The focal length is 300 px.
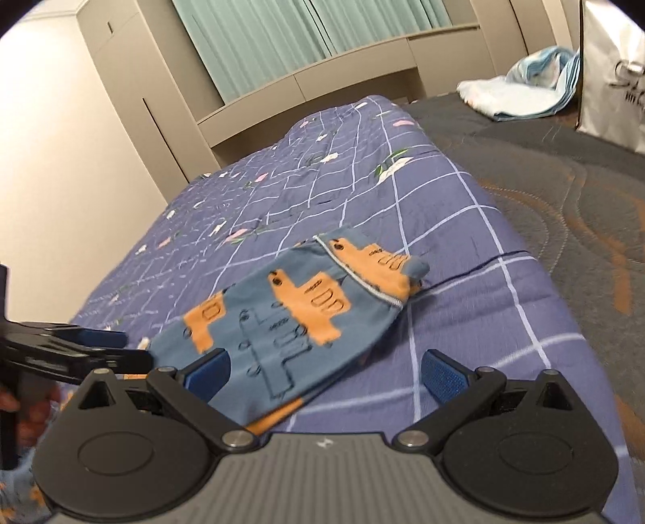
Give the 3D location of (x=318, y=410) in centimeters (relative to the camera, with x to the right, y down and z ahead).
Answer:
(-0.4, 7.0, 15.2)

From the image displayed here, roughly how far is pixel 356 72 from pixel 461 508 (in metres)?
1.776

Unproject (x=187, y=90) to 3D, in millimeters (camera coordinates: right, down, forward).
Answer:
(-912, -1261, 1522)

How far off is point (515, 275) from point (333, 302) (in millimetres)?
122

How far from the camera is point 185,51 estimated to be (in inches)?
59.28

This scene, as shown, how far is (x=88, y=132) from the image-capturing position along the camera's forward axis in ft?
4.206

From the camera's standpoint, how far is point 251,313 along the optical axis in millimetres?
227

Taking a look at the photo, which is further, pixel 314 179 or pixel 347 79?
pixel 347 79

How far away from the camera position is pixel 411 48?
121.5 cm

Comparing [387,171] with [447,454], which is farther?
[387,171]

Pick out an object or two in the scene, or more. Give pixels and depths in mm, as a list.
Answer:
- pants (290, 315): 210 mm

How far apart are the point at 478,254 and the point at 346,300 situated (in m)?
0.096

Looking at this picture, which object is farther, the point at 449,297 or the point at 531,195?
the point at 531,195

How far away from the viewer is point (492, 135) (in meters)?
0.468

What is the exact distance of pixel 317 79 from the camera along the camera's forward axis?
1395mm

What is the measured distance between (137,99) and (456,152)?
2069mm

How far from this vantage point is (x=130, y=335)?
0.353 meters

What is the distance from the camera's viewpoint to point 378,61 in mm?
1294
